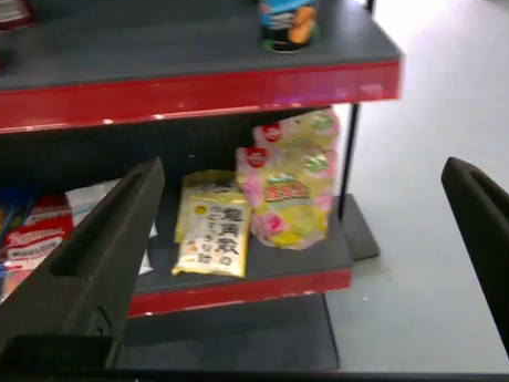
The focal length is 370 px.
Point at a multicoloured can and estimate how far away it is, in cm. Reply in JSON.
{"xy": [289, 14], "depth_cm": 35.9}
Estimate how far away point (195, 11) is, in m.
0.497
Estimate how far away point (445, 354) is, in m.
1.109
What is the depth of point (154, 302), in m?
0.666
